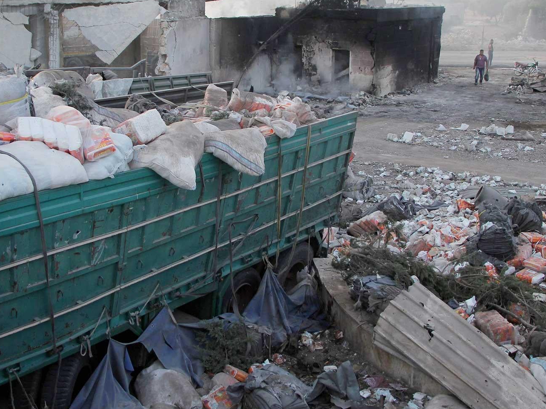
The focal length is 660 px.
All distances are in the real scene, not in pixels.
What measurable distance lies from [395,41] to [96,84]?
14.7 metres

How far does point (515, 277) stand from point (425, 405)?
2147 mm

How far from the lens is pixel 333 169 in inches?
281

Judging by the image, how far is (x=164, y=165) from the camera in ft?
15.1

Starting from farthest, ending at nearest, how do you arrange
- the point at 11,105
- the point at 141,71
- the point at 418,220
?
1. the point at 141,71
2. the point at 418,220
3. the point at 11,105

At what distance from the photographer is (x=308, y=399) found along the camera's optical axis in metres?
5.02

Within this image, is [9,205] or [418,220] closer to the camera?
[9,205]

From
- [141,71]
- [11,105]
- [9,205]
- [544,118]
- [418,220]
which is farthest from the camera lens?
[141,71]

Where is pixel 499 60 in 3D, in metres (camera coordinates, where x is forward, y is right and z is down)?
(36.05, 12.20, -7.80)

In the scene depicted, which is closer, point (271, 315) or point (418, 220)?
point (271, 315)

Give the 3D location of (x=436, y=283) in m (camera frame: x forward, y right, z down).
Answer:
(6.03, 1.45, 0.70)

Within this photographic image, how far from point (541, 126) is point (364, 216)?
851 centimetres

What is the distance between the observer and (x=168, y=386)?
4.77m

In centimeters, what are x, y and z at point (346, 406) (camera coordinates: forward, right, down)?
(496, 53, 147)

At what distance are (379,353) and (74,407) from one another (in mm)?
2393

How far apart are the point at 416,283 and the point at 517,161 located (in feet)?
26.2

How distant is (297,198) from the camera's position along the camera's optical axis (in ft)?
21.6

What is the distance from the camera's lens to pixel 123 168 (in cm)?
450

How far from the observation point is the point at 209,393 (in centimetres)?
493

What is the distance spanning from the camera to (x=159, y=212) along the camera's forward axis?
4.82 metres

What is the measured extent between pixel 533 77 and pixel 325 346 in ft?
69.7

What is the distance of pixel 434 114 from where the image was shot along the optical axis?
1749 cm

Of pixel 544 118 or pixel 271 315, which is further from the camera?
pixel 544 118
